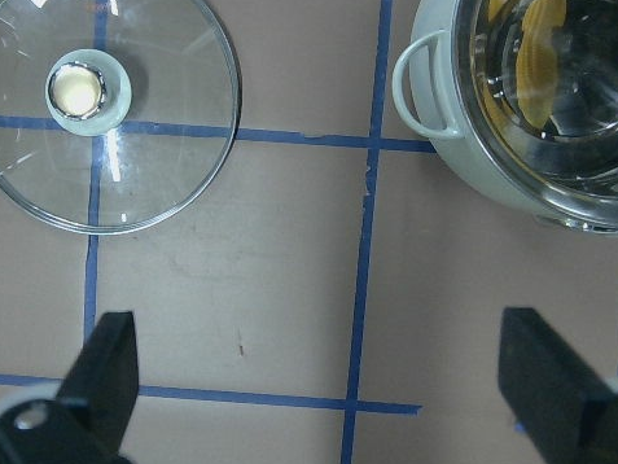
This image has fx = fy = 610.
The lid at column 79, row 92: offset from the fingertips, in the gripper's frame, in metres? 0.164 metres left, 0.040 metres up and 0.306 metres forward
